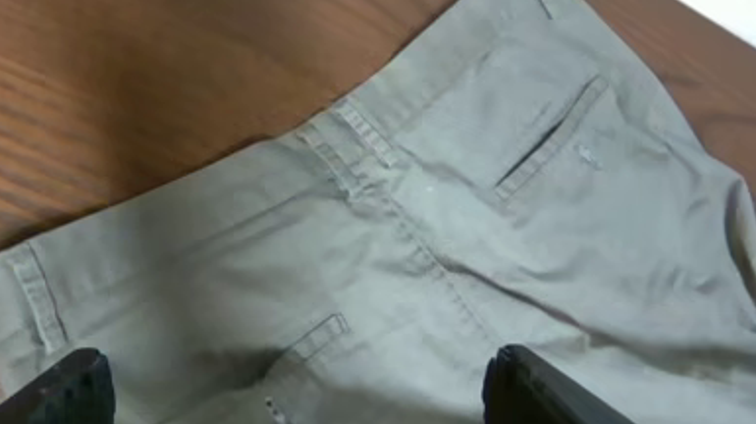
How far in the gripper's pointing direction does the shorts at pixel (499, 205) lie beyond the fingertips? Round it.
about 29 centimetres

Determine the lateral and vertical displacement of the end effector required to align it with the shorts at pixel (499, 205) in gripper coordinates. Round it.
13 centimetres right, then 14 centimetres down

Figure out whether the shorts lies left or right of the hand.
right

